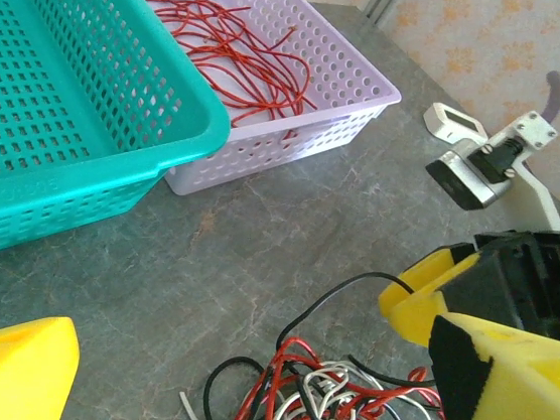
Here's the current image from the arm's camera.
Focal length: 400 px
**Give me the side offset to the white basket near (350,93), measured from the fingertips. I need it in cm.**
10.9 centimetres right or so.

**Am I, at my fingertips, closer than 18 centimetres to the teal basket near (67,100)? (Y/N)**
N

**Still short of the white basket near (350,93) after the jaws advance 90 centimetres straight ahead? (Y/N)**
N

